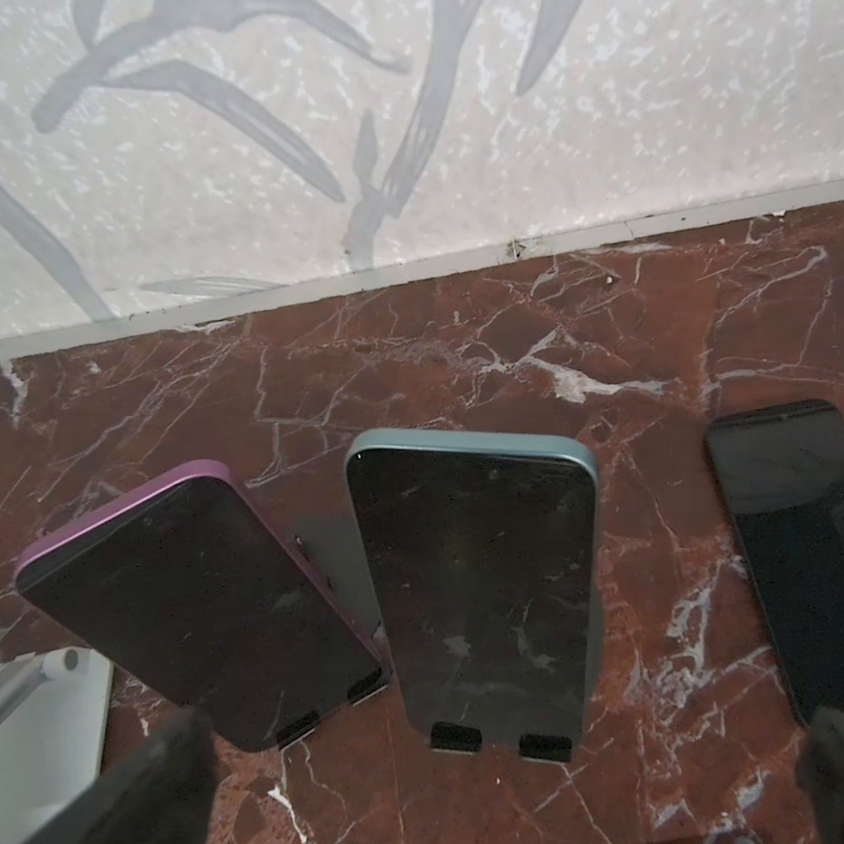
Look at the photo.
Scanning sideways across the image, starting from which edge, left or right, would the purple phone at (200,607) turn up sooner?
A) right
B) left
B
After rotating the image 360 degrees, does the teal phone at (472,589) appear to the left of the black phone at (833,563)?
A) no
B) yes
B
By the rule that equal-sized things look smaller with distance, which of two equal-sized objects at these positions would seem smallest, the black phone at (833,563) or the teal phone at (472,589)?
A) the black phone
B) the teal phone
A
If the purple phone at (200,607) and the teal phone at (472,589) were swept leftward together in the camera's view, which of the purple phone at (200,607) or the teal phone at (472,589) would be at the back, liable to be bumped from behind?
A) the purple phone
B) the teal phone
B
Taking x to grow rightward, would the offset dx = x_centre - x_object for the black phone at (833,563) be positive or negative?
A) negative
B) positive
A
